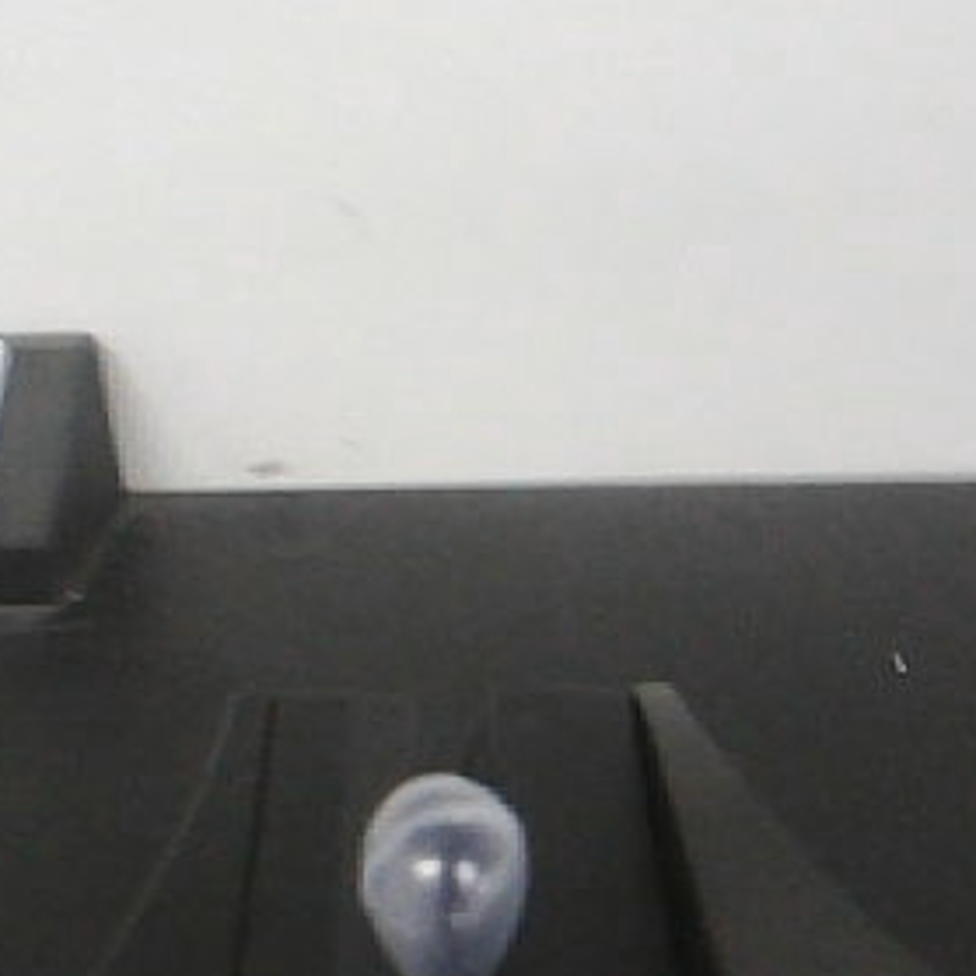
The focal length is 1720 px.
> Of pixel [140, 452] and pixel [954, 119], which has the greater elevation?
pixel [954, 119]
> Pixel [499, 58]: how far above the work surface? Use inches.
about 6.5 inches
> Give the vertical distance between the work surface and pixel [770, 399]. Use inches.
about 1.3 inches
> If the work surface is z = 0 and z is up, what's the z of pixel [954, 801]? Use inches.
about 0.0 inches
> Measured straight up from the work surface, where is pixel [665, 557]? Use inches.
about 0.0 inches
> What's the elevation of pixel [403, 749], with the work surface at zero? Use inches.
about 9.1 inches
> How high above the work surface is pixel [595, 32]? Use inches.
about 6.8 inches
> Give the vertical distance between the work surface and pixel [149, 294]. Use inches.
about 3.2 inches
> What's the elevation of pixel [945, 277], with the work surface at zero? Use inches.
about 3.1 inches
